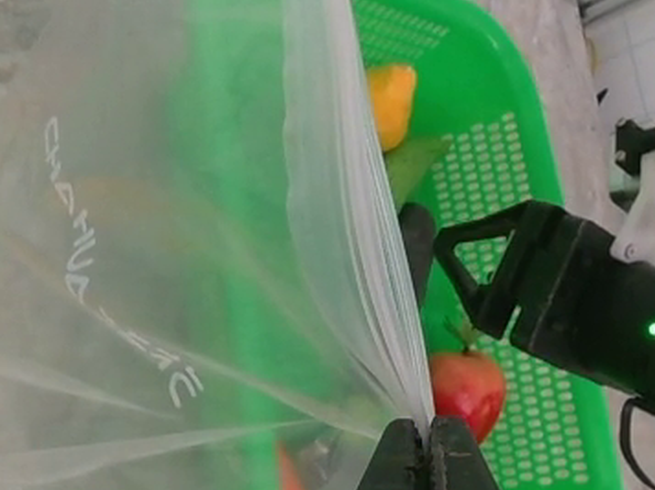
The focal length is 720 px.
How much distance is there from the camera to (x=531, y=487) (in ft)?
1.485

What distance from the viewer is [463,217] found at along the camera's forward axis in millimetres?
496

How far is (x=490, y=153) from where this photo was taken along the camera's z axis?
1.595ft

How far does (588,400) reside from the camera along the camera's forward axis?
43.7cm

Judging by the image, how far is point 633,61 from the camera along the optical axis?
31.74 inches

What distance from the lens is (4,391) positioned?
32.2cm

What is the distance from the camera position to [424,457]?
0.082m

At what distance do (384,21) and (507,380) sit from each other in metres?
0.243

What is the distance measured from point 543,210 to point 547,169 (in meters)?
0.157

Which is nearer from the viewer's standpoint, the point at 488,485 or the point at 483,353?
the point at 488,485

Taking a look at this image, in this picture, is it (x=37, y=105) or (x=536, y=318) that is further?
(x=37, y=105)

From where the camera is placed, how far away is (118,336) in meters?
0.342

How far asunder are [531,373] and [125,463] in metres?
0.252

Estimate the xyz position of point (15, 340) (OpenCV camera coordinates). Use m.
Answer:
(-0.133, 0.041, 0.330)

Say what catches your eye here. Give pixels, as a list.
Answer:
- zip-top bag [144, 243]
- zipper [364, 177]

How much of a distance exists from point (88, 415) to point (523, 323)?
198mm

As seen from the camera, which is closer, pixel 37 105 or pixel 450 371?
pixel 37 105

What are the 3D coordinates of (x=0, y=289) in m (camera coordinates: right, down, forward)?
(-0.140, 0.019, 0.331)
